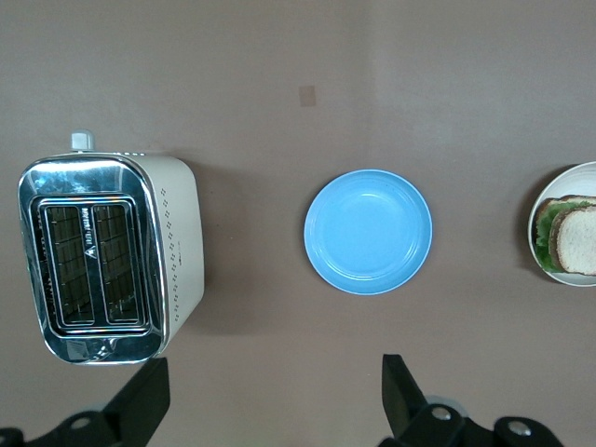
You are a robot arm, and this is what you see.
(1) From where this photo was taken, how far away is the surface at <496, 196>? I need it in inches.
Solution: 22.5 inches
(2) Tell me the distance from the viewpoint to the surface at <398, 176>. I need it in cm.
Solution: 54.3 centimeters
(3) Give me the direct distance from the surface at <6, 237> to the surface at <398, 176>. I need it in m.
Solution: 0.635 meters
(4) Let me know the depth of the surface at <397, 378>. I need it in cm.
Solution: 12.7 centimeters
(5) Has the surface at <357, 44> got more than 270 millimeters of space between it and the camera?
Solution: Yes
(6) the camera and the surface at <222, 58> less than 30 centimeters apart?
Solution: No
